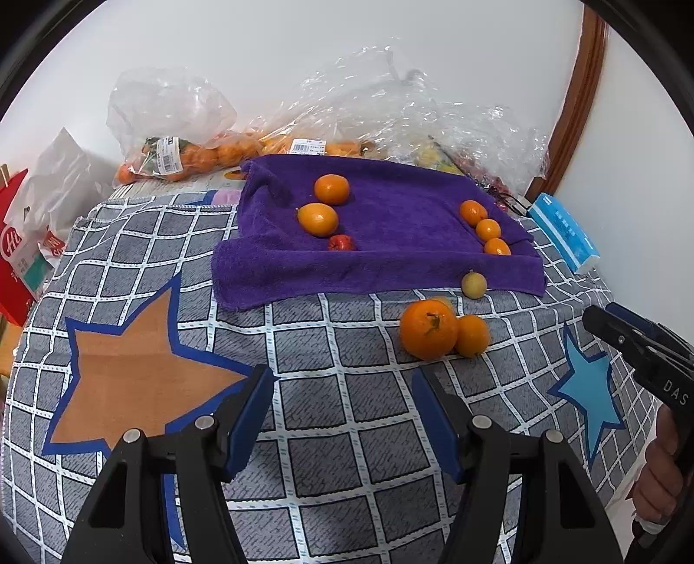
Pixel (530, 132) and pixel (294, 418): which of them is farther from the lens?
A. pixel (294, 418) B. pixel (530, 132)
B.
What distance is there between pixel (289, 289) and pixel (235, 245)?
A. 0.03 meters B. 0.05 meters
B.
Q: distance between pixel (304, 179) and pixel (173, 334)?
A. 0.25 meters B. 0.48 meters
A.
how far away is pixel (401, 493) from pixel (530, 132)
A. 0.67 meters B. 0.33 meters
A.
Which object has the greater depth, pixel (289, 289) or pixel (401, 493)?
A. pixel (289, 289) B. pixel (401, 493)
A.
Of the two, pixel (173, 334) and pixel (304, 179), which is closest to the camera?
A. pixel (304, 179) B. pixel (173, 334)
B.
